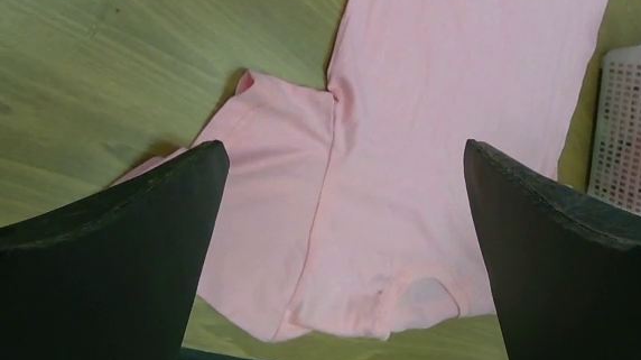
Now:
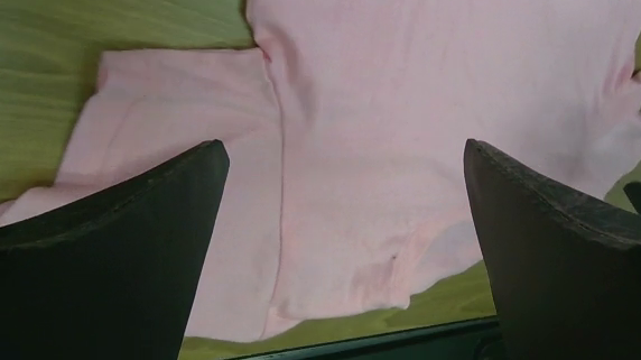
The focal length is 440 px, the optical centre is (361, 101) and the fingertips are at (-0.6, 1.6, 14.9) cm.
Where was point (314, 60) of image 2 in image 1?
[361, 109]
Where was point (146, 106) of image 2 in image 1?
[257, 113]
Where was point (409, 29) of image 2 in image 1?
[417, 107]
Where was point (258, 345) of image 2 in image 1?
[266, 349]
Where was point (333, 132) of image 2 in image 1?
[359, 168]
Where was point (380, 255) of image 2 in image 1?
[369, 288]
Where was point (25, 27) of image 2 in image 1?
[212, 44]
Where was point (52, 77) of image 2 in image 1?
[212, 79]
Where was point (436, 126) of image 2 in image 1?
[423, 185]
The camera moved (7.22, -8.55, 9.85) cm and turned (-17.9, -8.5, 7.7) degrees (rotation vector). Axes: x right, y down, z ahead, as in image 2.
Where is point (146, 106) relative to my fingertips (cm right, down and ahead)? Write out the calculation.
Match in image 1: (257, 113)
Lens distortion: small
Without the rotation = (257, 113) rotated by (17.9, 8.5, -7.7) degrees = (315, -16)
Disparity in x = 315 − 146 = 169 px
Pixels from centre = 315 − 361 = -46 px
Depth = (focal length × move right − pixels from centre × move ahead) ÷ disparity = (440 × 7.22 − (-46) × 9.85) ÷ 169 = (3176.8 − (-453.1)) ÷ 169 = 3629.9 ÷ 169 = 21.5 cm
Right of the camera = (x − centre x) × depth ÷ focal length = (146 − 361) × 21.5 ÷ 440 = -10.5 cm
Down from the camera = (y − centre y) × depth ÷ focal length = (106 − 101) × 21.5 ÷ 440 = 0.2 cm
From the fingertips = (right, down, depth) − fingertips = (-10.5, 0.2, 21.5) − (-0.6, 1.6, 14.9) = (-9.9, -1.4, 6.6) cm
Would closing now pinch that exact spot? no
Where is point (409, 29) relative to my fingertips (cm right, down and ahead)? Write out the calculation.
Match in image 1: (417, 107)
Lens distortion: small
Without the rotation = (417, 107) rotated by (17.9, 8.5, -7.7) degrees = (481, -50)
Disparity in y = -50 − 29 = -79 px
Pixels from centre = -50 − 101 = -151 px
Depth = (focal length × move down − pixels from centre × move ahead) ÷ disparity = (440 × (-8.55) − (-151) × 9.85) ÷ (-79) = (-3762 − (-1487.35)) ÷ (-79) = -2274.65 ÷ (-79) = 28.8 cm
Right of the camera = (x − centre x) × depth ÷ focal length = (409 − 361) × 28.8 ÷ 440 = 3.1 cm
Down from the camera = (y − centre y) × depth ÷ focal length = (29 − 101) × 28.8 ÷ 440 = -4.7 cm
From the fingertips = (right, down, depth) − fingertips = (3.1, -4.7, 28.8) − (-0.6, 1.6, 14.9) = (3.7, -6.3, 13.9) cm
Would closing now pinch that exact spot? no
